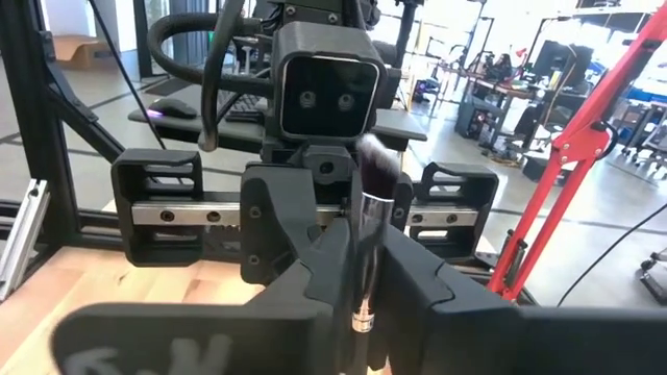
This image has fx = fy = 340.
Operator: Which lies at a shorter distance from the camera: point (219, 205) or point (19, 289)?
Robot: Point (219, 205).
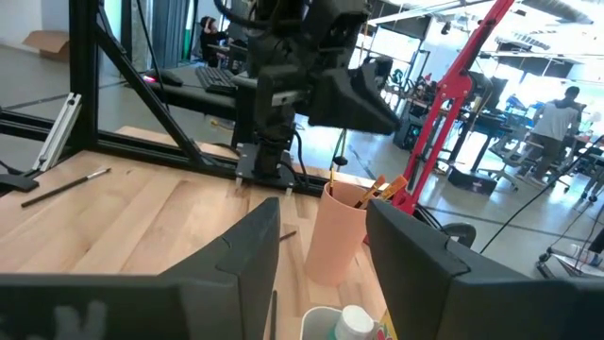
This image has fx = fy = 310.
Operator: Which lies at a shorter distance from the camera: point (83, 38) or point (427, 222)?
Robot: Point (83, 38).
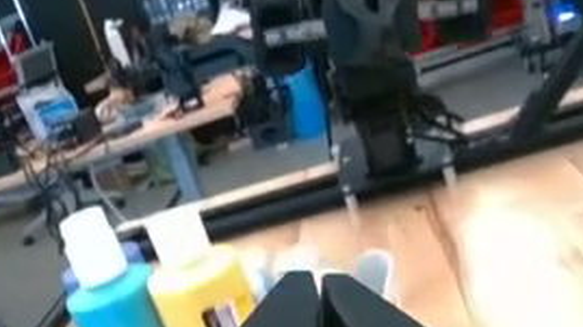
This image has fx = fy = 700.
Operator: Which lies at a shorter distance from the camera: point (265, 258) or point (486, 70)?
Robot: Point (265, 258).
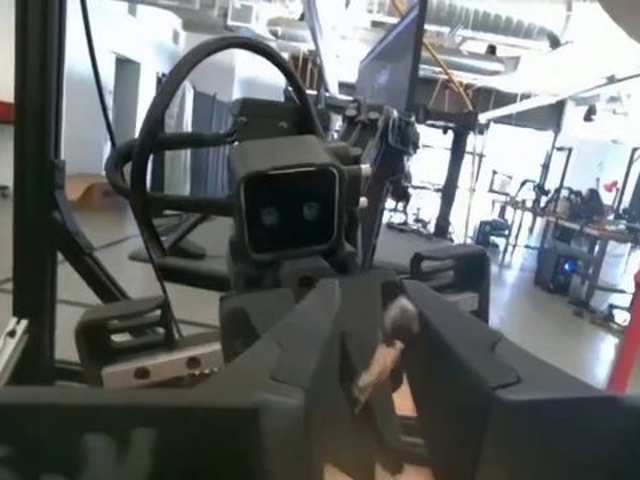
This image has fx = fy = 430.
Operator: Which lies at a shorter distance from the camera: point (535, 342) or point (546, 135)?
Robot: Point (535, 342).
